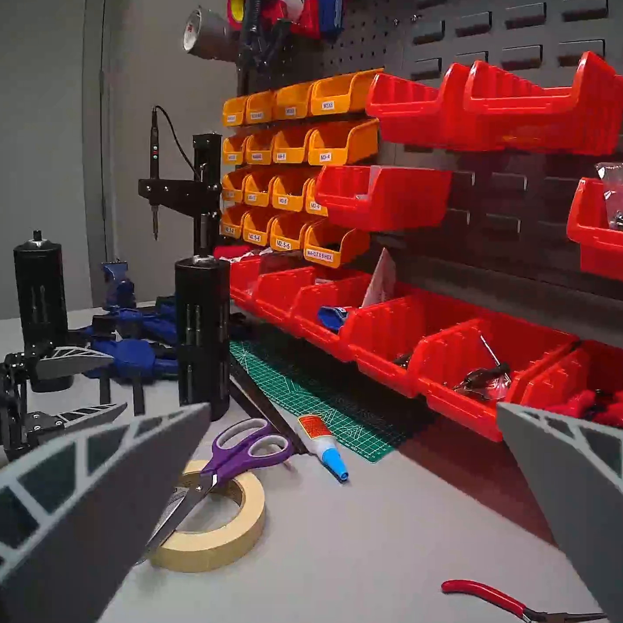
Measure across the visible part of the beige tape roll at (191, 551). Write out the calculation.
Real span ≈ 9.3 cm
Edges: (179, 571), (264, 493)
Span in the image = √((264 − 179)² + (571 − 493)²) = 115 px
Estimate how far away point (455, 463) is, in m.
0.476
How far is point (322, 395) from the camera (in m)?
0.607
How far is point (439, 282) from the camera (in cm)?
61.1
